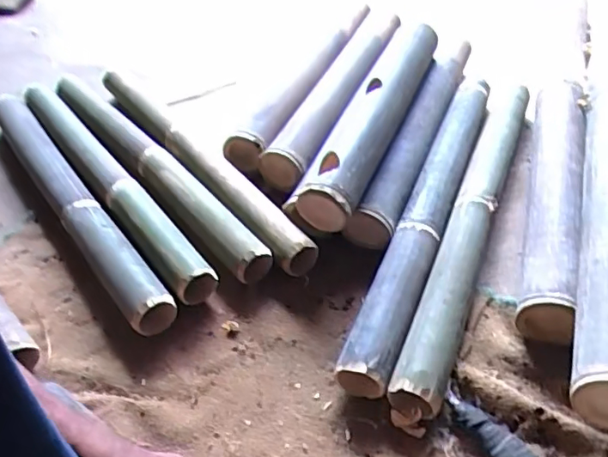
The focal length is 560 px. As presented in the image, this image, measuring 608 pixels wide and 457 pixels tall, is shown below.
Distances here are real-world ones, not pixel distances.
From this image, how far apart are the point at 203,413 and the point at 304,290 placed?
202mm

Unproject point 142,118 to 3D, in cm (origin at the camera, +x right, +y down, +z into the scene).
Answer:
(-28.4, -19.5, 99.3)

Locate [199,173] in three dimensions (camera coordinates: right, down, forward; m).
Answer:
(-0.162, -0.085, 0.872)

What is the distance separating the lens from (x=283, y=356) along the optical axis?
70.0cm

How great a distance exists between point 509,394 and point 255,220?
394 mm

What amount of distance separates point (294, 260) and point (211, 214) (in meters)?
0.148

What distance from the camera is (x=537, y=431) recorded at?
0.600 m

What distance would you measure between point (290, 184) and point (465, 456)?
0.447 m

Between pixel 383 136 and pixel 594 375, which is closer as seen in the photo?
pixel 594 375

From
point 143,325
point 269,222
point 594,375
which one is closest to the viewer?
point 594,375

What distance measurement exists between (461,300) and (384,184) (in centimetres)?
20.5

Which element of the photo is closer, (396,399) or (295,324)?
(396,399)

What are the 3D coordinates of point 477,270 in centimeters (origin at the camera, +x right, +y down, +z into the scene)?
(22.9, 5.5, 74.2)

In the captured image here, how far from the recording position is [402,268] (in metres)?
0.707

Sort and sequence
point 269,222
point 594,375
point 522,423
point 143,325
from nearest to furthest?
point 594,375
point 522,423
point 143,325
point 269,222

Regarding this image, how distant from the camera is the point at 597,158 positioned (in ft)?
2.523

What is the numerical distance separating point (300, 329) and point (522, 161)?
466 mm

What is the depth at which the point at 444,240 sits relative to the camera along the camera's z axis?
2.464 ft

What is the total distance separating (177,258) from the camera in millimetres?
742

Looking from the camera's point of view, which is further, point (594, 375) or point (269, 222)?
point (269, 222)

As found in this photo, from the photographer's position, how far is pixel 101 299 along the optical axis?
758mm

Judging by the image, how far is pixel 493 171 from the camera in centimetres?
81.5

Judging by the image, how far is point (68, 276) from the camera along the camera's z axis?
2.633 ft
